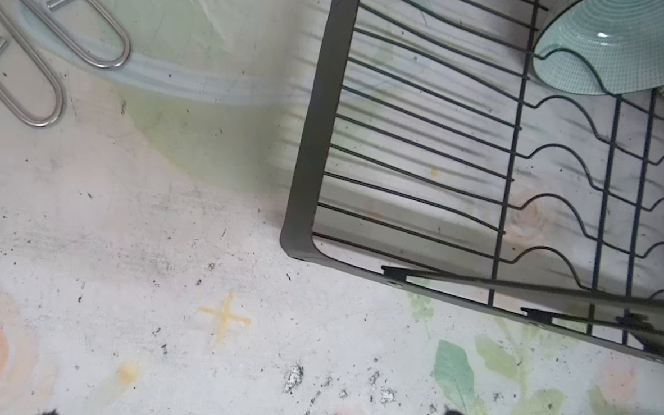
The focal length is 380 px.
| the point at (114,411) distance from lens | 7.5in |
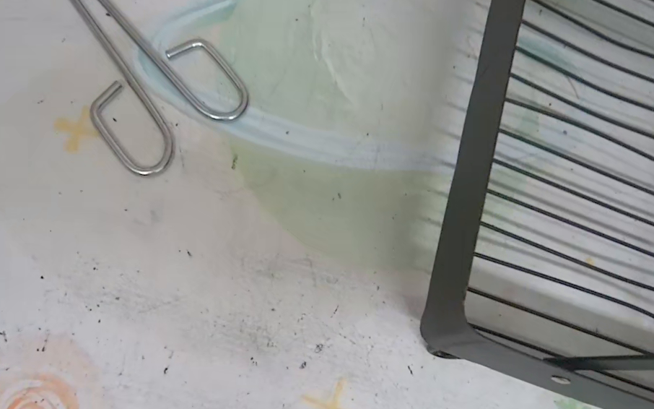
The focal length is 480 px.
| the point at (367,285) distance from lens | 10.3in |
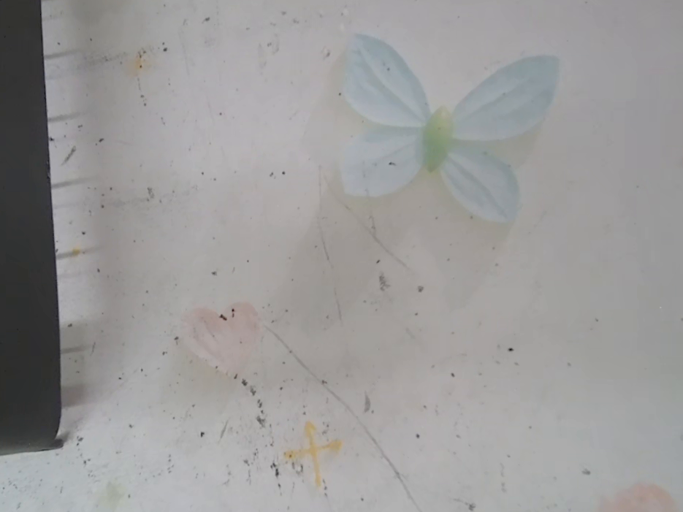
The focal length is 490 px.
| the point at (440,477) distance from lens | 8.5in |
